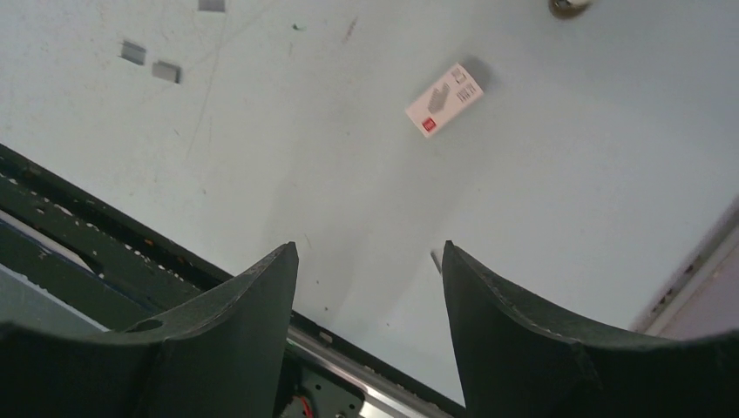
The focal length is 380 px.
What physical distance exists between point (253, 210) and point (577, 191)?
289 millimetres

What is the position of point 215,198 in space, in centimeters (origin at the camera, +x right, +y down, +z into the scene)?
(-15.8, -1.1, 37.7)

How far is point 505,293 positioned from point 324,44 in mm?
282

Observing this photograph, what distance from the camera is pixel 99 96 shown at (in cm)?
38.0

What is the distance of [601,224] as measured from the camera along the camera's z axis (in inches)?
11.70

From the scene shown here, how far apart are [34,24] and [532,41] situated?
475 millimetres

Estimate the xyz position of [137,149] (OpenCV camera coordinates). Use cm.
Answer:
(-24.3, -6.2, 38.5)

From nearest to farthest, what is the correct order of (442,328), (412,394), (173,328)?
(173,328)
(442,328)
(412,394)

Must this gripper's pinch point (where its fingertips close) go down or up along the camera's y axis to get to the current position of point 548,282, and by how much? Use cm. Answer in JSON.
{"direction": "down", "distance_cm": 4.6}

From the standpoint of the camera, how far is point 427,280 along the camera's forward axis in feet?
1.129

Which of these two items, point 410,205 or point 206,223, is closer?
point 410,205

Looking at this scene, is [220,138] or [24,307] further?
[24,307]

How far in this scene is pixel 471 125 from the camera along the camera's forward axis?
0.302m

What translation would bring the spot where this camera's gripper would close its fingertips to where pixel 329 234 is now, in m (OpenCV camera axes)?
(-0.039, 0.007, 0.207)

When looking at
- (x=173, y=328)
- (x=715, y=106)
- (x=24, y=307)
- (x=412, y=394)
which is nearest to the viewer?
(x=173, y=328)

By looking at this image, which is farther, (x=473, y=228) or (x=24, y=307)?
(x=24, y=307)

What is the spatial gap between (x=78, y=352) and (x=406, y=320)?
0.337 m

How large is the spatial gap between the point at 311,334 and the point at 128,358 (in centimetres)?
36.9

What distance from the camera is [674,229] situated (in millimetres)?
286

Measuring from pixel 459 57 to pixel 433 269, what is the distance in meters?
0.180

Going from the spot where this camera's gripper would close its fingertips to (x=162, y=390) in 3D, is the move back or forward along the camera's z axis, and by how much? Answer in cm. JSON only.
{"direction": "back", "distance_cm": 9.4}

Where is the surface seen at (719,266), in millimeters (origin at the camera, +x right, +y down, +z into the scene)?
(266, 44, 285)

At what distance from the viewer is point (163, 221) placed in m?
0.399

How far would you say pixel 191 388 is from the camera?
6.2cm

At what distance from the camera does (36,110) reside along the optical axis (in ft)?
1.325

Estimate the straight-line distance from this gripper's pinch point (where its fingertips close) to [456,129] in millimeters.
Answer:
190

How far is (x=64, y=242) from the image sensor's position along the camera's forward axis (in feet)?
1.440
